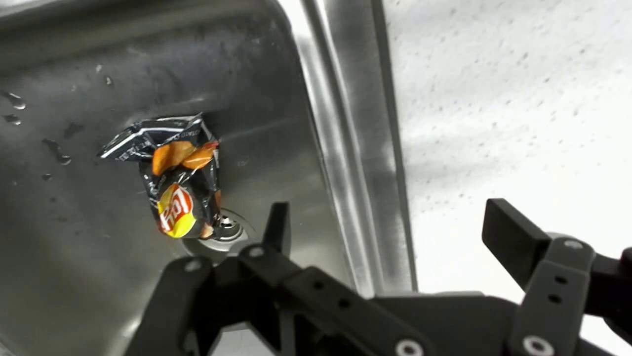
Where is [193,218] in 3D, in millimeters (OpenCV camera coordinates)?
(-133, 47, 379)

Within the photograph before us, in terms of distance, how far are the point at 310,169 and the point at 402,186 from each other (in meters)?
0.161

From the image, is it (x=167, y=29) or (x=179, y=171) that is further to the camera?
(x=179, y=171)

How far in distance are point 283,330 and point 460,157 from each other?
18.1 cm

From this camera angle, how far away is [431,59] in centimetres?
20.4

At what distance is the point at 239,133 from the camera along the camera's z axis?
14.71 inches

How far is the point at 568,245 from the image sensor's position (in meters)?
0.112

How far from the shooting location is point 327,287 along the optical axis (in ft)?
0.295

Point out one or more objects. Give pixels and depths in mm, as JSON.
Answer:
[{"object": "packet", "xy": [184, 178], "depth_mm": 366}, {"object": "drain", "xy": [230, 232], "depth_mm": 471}]

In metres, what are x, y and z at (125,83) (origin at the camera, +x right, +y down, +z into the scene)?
(-0.186, -0.087, 0.346)

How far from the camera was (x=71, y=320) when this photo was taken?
17.18 inches

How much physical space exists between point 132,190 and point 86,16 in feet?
0.623

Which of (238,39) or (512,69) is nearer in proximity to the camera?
(512,69)

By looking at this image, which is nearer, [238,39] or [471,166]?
[471,166]

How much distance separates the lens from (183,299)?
9.2 centimetres

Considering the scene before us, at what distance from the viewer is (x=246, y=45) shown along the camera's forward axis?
1.066ft

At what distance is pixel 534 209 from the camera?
10.18 inches

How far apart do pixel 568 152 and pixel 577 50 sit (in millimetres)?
67
